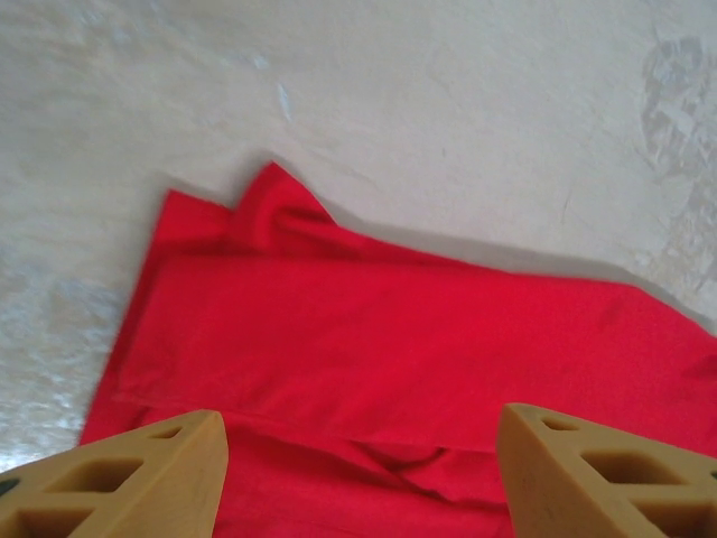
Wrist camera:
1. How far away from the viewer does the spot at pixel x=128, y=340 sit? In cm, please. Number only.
15.6
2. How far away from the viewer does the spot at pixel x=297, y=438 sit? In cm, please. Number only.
18.4
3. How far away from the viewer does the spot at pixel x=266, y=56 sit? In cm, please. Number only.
16.2
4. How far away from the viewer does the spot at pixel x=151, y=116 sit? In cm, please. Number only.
15.0
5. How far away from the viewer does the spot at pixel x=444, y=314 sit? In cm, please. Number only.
20.0
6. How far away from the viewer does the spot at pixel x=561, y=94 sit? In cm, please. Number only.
22.7
